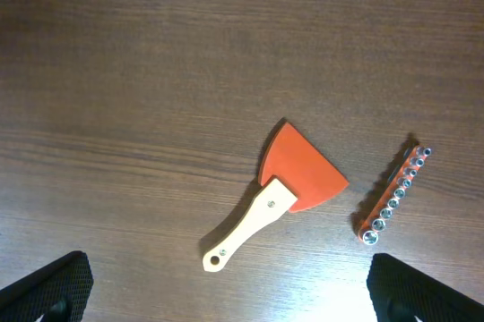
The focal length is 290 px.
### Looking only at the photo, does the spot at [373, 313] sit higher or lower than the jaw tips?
lower

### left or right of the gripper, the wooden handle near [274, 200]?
right

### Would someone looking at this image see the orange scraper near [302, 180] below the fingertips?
no

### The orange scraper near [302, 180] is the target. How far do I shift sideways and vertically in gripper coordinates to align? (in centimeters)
8.1 cm right / 8.1 cm down

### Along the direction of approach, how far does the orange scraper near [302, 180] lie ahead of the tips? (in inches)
8.2 in

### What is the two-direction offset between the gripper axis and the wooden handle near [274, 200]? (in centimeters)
5.0 cm right / 9.9 cm down

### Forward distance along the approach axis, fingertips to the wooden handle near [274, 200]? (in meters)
0.195 m

